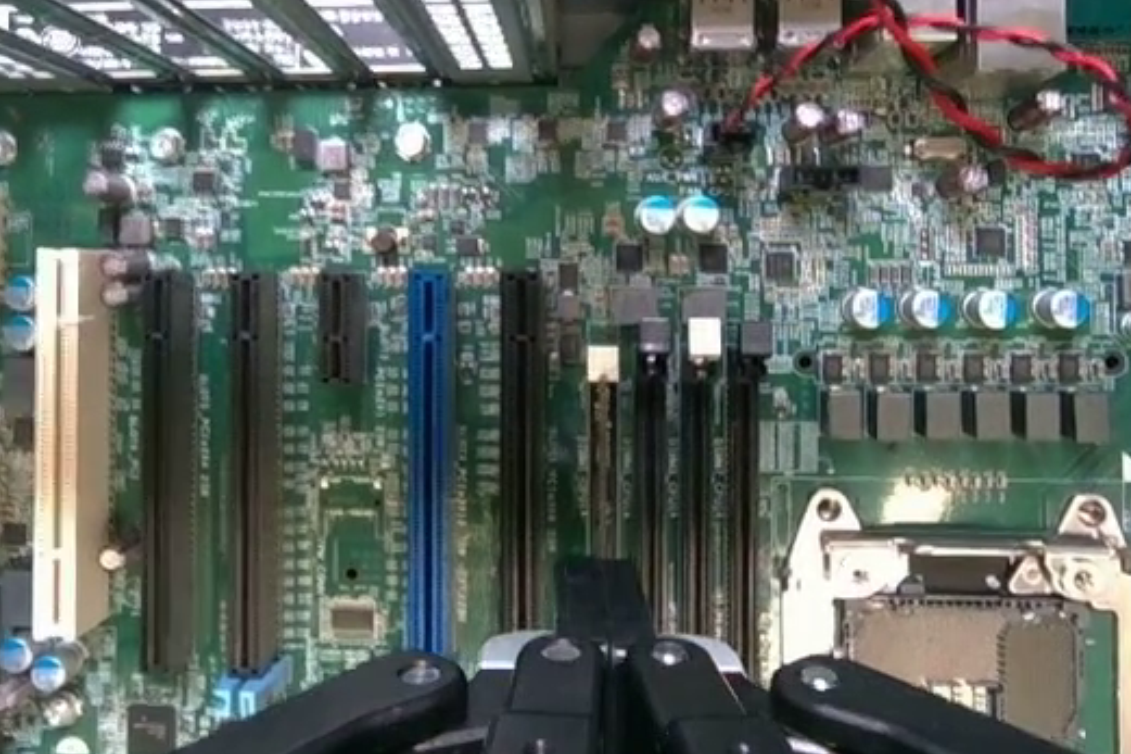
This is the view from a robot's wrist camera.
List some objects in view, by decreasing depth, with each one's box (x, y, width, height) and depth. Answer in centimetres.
- black memory slot: [139, 272, 59, 402]; 19.3 cm
- black expansion slot: [228, 274, 54, 402]; 19.3 cm
- cylindrical capacitor: [28, 641, 61, 52]; 19.2 cm
- blue expansion slot: [406, 269, 50, 385]; 18.9 cm
- black expansion slot: [499, 269, 48, 361]; 18.6 cm
- white PCI slot: [33, 248, 80, 391]; 18.6 cm
- cylindrical capacitor: [634, 196, 43, 41]; 18.6 cm
- cylindrical capacitor: [677, 193, 44, 44]; 18.4 cm
- cylindrical capacitor: [840, 287, 52, 43]; 18.2 cm
- cylindrical capacitor: [897, 287, 54, 43]; 18.2 cm
- cylindrical capacitor: [960, 289, 56, 43]; 18.1 cm
- cylindrical capacitor: [1029, 287, 63, 43]; 18.0 cm
- cylindrical capacitor: [1005, 89, 63, 44]; 17.8 cm

